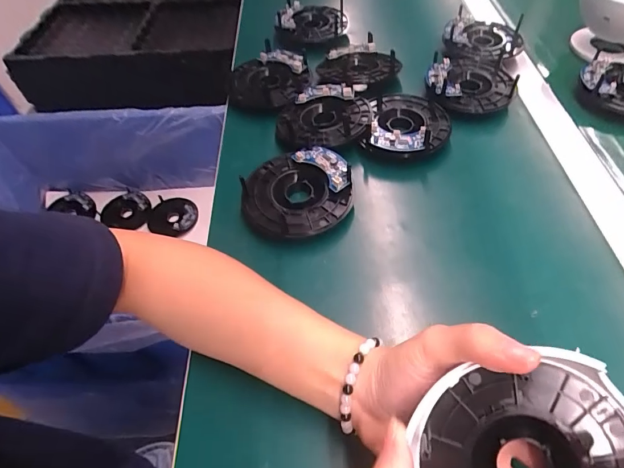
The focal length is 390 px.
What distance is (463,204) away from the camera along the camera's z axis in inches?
14.05

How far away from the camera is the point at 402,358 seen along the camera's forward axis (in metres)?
0.187

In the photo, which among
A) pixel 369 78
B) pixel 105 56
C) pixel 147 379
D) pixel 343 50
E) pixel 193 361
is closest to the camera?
pixel 193 361

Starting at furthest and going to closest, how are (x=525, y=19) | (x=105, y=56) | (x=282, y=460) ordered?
1. (x=525, y=19)
2. (x=105, y=56)
3. (x=282, y=460)

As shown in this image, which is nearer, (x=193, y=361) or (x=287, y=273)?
(x=193, y=361)

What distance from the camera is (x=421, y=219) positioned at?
1.148 feet

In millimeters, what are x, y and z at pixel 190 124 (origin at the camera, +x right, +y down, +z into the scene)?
(-226, -204, 750)

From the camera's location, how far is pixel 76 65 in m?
0.921

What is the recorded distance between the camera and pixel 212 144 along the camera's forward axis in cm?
77.9

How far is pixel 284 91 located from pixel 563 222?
0.325 metres

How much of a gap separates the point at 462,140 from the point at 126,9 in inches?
38.47

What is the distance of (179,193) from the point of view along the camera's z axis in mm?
912

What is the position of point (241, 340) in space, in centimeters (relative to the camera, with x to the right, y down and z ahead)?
(-4.3, 6.6, 24.6)

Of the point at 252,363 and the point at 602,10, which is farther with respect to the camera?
the point at 602,10

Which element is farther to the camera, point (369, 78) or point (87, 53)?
point (87, 53)

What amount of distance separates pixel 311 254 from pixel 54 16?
1.125 m

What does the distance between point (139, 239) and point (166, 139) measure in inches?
21.61

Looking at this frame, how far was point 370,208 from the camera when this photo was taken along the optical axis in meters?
0.362

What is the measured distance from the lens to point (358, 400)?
0.208 metres

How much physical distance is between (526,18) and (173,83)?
1.194 meters

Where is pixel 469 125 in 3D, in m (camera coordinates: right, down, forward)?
(0.173, -0.119, 0.417)

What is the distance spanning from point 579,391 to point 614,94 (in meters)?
0.397

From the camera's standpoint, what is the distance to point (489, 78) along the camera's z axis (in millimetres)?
452
